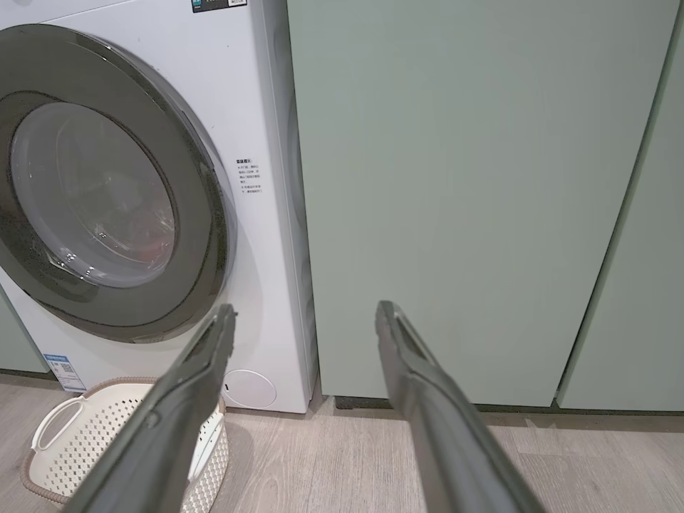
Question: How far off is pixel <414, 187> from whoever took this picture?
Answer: 48.3 cm

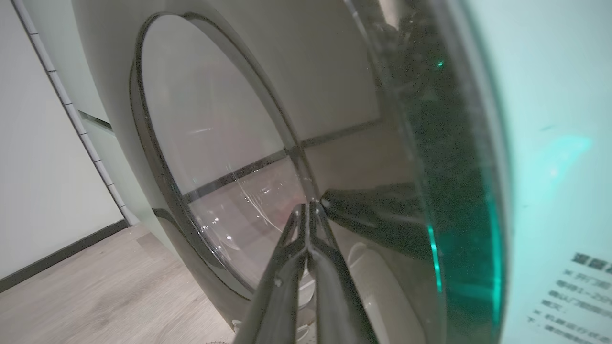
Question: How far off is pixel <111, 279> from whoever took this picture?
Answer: 76.4 cm

